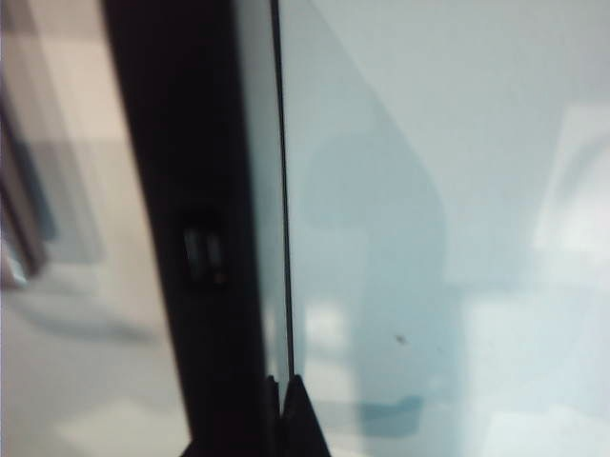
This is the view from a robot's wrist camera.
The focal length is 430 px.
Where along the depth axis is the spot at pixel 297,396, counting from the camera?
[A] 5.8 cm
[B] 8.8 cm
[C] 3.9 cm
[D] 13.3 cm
[B] 8.8 cm

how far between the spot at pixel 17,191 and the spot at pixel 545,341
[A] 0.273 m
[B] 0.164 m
[B] 0.164 m

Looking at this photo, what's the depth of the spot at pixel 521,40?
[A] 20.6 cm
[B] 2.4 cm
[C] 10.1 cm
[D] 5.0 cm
[C] 10.1 cm

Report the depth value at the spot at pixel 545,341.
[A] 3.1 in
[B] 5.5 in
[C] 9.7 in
[B] 5.5 in

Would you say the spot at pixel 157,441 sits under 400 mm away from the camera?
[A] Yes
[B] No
[A] Yes

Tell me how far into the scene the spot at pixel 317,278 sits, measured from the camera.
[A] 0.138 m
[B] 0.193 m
[A] 0.138 m

